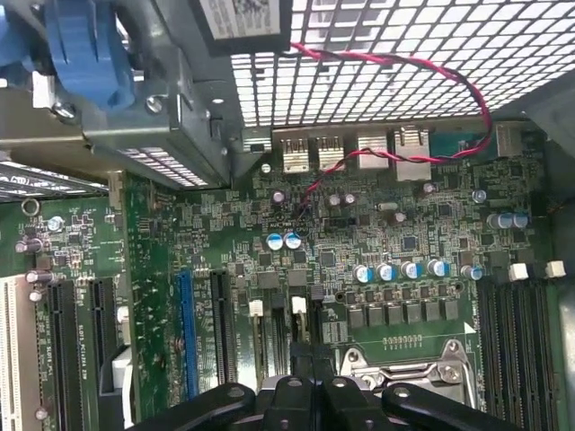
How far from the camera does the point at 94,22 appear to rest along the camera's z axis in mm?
65

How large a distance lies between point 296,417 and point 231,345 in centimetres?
9.9

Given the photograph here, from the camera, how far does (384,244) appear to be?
0.194m

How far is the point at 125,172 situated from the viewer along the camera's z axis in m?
0.119

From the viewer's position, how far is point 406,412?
0.102 meters

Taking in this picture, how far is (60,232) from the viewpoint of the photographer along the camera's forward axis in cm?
18.6

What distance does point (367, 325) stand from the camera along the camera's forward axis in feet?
0.630

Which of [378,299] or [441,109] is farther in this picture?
[378,299]

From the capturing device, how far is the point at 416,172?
0.166 meters

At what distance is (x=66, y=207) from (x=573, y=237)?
26.9 centimetres

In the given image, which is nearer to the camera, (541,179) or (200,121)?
(200,121)

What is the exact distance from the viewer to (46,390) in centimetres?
18.2

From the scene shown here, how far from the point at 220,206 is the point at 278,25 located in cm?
12.6

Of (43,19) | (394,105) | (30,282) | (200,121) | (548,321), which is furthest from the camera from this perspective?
(548,321)

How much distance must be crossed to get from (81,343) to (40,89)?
0.151m

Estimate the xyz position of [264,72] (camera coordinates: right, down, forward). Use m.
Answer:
(-0.006, -0.042, 0.101)

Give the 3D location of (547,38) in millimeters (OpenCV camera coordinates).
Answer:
(69, -48, 93)

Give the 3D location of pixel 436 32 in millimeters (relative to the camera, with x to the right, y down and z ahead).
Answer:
(36, -46, 85)

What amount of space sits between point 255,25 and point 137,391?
115 millimetres

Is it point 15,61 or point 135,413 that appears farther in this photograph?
point 135,413

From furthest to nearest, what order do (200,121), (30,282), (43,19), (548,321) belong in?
(548,321) → (30,282) → (200,121) → (43,19)

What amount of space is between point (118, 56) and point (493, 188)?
0.651 ft

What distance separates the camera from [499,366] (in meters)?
0.195
